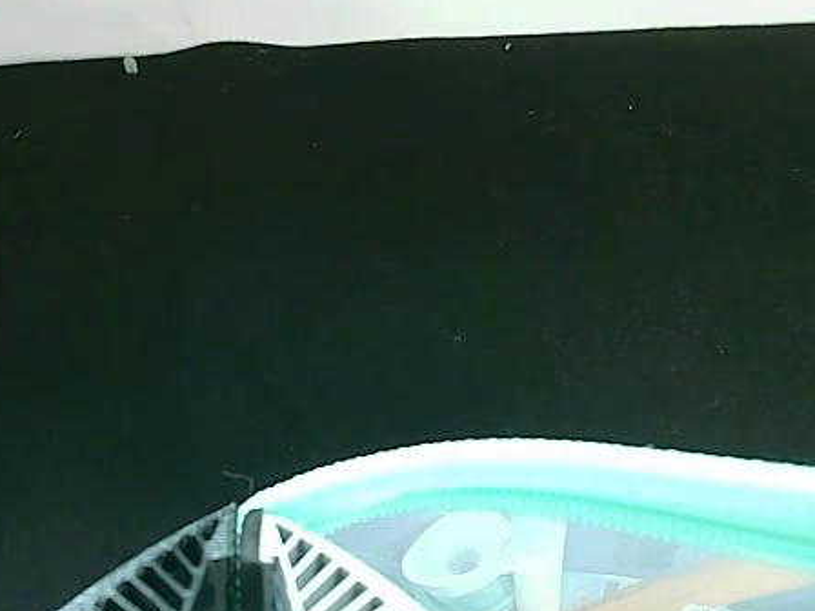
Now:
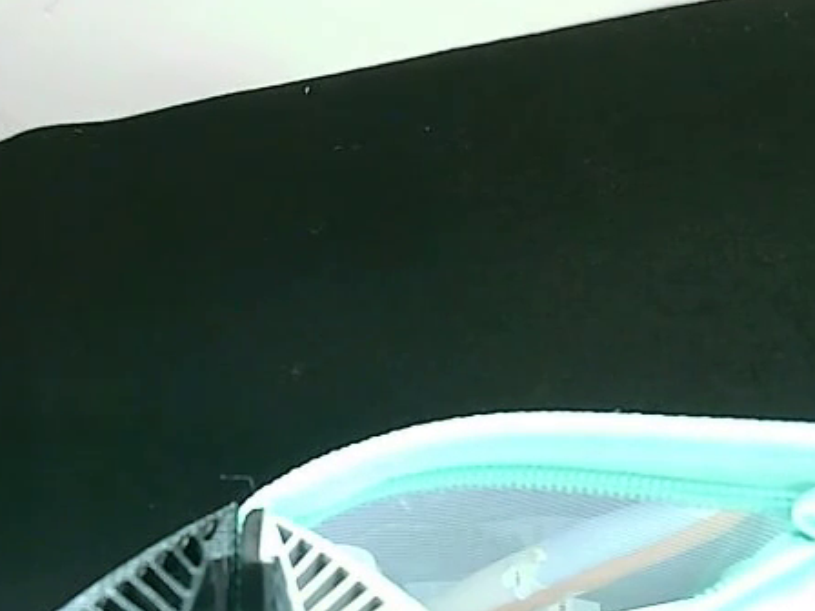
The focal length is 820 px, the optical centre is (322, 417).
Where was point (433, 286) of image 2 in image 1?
[612, 272]
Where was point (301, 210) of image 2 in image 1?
[484, 171]
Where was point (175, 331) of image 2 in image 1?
[333, 277]
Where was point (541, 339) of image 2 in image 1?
[717, 345]
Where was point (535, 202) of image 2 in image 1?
[734, 202]
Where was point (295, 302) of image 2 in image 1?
[463, 266]
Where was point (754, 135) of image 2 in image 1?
out of view
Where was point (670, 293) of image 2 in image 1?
out of view
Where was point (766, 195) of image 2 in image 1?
out of view
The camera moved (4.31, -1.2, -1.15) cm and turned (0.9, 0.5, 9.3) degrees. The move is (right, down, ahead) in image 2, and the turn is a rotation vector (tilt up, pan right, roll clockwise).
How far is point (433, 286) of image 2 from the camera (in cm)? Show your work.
Match in image 1: (612, 272)
Lens distortion: small
With the camera's turn undone = (612, 272) rotated by (-0.9, -0.5, -9.3) degrees = (577, 242)
Disparity in x = 577 - 433 = 144 px
Pixels from centre = 577 - 322 = 255 px
Depth = (focal length * move right - pixels from centre * move ahead) / disparity = (820 * 4.31 - 255 * (-1.15)) / 144 = (3534.2 - (-293.25)) / 144 = 3827.45 / 144 = 26.6 cm
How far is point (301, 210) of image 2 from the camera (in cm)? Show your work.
Match in image 1: (484, 171)
Lens distortion: small
With the camera's turn undone = (484, 171) rotated by (-0.9, -0.5, -9.3) degrees = (435, 163)
Disparity in x = 435 - 301 = 134 px
Pixels from centre = 435 - 322 = 113 px
Depth = (focal length * move right - pixels from centre * move ahead) / disparity = (820 * 4.31 - 113 * (-1.15)) / 134 = (3534.2 - (-129.95)) / 134 = 3664.15 / 134 = 27.3 cm
